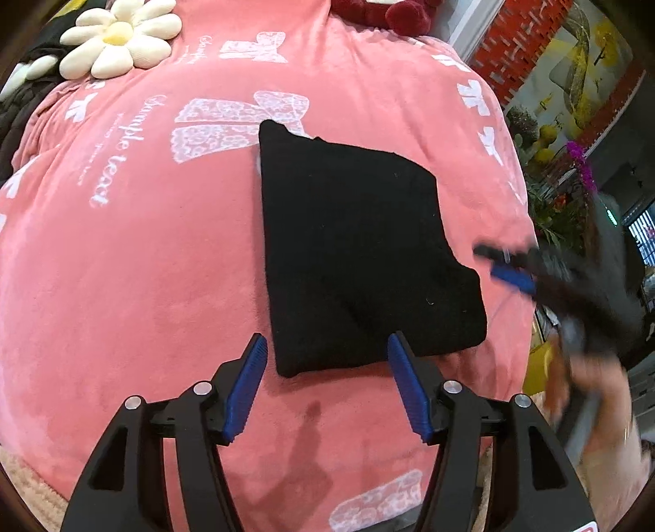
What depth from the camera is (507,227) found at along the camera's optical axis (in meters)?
0.395

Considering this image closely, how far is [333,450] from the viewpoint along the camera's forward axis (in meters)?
0.171

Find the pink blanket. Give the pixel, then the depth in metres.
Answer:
(143,266), 0.173 metres

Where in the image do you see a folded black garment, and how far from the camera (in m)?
(360, 254), 0.233 m

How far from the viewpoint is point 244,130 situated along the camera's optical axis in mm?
288

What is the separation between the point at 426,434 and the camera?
0.062 m

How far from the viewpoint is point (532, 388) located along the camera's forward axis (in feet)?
2.853

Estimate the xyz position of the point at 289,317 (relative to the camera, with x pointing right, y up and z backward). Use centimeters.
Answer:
(-3.0, -3.3, -18.8)

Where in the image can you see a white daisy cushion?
[119, 39]

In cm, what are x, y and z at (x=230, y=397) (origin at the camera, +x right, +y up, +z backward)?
(-3.3, -4.1, -7.3)

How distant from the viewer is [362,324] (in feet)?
0.693

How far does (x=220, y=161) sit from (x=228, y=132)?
66 mm

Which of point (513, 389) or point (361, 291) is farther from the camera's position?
point (513, 389)

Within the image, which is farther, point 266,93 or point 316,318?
point 266,93

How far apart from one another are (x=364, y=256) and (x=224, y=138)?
0.230 m

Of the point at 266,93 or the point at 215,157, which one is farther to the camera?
the point at 266,93

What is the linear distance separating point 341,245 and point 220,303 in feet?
0.384

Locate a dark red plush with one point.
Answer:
(392, 14)

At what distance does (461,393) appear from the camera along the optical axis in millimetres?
70

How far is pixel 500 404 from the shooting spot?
0.222ft

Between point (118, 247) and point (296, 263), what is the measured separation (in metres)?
0.170
